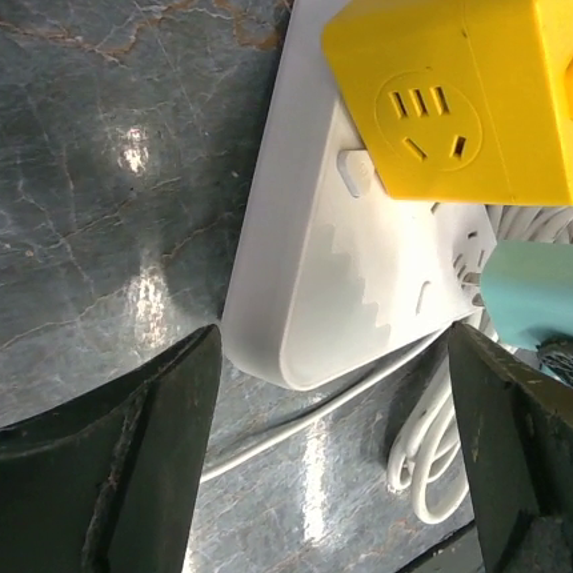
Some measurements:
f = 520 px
sideways offset of the teal plug seen at (543, 289) from fingertips:
0.069 metres to the right
fingertips → the white power strip:
0.024 metres
the teal plug seen at (543, 289) depth along approach from the fingertips:
0.024 metres
